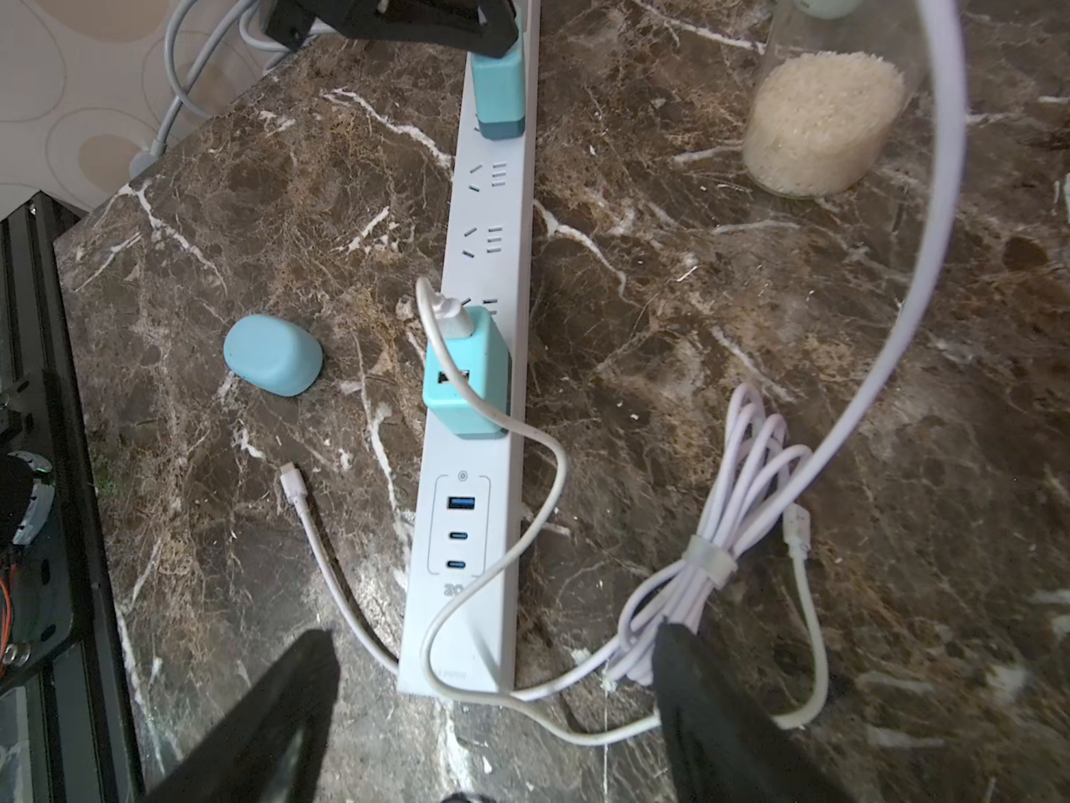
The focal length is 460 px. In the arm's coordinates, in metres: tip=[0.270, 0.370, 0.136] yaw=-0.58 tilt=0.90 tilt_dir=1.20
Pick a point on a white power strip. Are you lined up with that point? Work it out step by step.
White power strip: pixel (474, 470)
Going straight down, the gripper lands at: (564, 628)
Offset right in the picture ≈ -0.033 m
Offset up in the picture ≈ 0.061 m
Picture right, in the arm's axes = (cos(yaw), sin(yaw)) = (cos(-0.58), sin(-0.58)) = (0.836, -0.548)
Picture up, in the arm's axes = (-sin(yaw), cos(yaw)) = (0.548, 0.836)
Move = offset right × picture right + offset up × picture up = -0.033 × (0.836, -0.548) + 0.061 × (0.548, 0.836) = (0.006, 0.069) m
Target = tip + move = (0.270, 0.370) + (0.006, 0.069) = (0.276, 0.439) m
Length of the move = √(0.006² + 0.069²) = 0.069 m
Lined up (within 0.02 m)? 0.069 ≥ 0.02, so no
